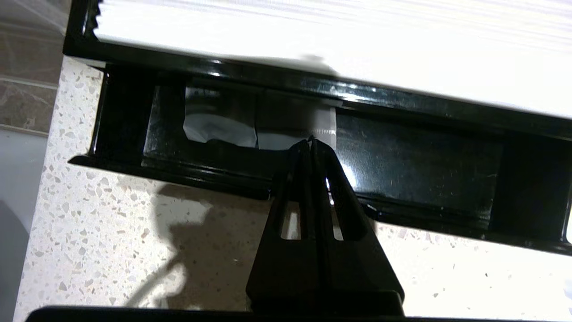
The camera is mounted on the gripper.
The spot at [250, 159] has a depth from the camera of 16.2 centimetres.
The image puts the drawer near [402, 178] at a depth of 16.1 centimetres.
The depth of the spot at [171, 53] is 10.8 centimetres.
The spot at [92, 275] has a depth from the camera of 17.9 centimetres.
